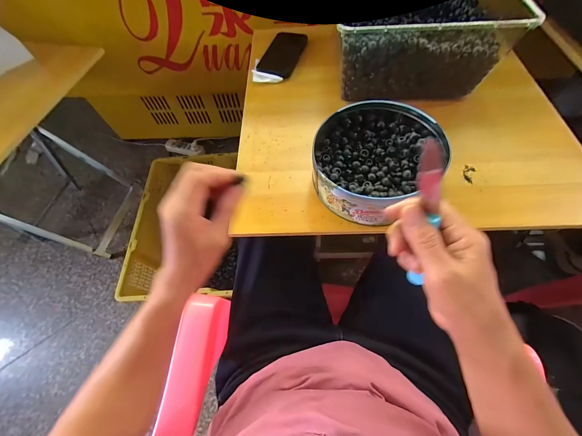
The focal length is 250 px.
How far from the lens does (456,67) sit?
1.419ft

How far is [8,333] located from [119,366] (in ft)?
3.271

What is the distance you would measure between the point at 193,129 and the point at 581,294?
1412 millimetres

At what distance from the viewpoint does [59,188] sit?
1087 millimetres

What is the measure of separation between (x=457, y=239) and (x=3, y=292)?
53.18 inches

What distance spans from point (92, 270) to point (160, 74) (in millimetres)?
776

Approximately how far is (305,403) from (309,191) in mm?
287

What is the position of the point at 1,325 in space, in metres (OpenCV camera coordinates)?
(-0.971, 0.361, 0.841)

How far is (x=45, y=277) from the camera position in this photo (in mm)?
920

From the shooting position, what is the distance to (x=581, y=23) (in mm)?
553

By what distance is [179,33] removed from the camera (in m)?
0.733

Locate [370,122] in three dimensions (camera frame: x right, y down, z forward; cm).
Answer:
(13.6, -16.4, 42.8)

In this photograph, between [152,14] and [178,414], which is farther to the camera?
[152,14]

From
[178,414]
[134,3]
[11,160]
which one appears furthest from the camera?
[11,160]

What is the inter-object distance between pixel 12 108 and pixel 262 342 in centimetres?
74.1

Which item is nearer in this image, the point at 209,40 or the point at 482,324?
the point at 482,324

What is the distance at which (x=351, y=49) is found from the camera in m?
0.422

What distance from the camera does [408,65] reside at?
1.426 ft

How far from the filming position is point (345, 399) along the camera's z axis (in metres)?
0.283

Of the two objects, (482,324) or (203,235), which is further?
(203,235)

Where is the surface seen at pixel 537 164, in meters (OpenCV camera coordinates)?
(0.401, -0.087, 0.408)

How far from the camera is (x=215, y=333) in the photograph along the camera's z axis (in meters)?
0.389

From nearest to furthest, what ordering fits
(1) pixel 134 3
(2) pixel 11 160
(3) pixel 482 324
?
1. (3) pixel 482 324
2. (1) pixel 134 3
3. (2) pixel 11 160
